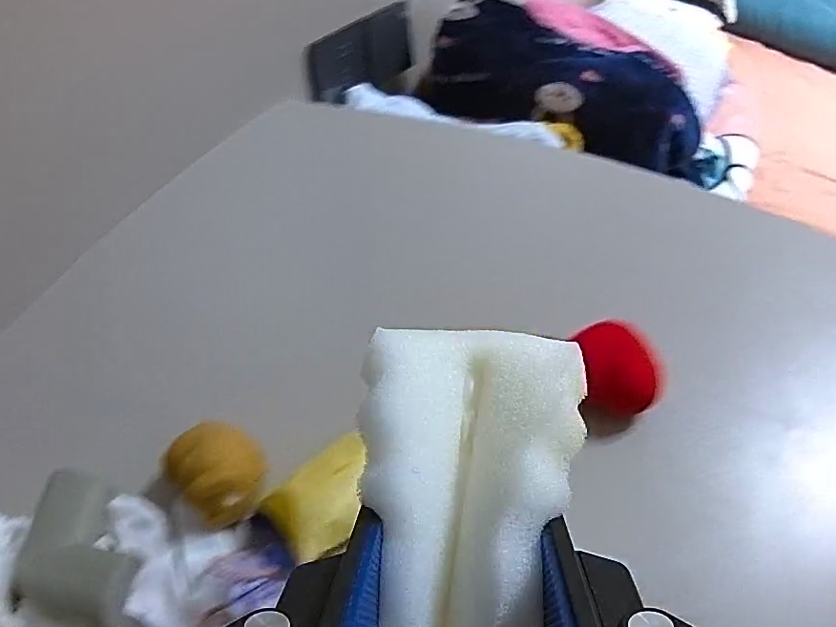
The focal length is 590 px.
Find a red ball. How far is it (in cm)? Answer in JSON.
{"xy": [616, 367], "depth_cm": 24.7}
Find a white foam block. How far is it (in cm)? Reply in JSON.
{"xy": [474, 502], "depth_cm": 10.8}
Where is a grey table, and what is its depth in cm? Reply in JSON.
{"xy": [556, 233], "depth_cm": 34.3}
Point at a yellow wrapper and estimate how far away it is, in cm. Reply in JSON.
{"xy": [318, 497], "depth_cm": 20.8}
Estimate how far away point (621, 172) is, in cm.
39.0
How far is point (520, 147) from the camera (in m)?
0.408
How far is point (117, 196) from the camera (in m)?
0.353
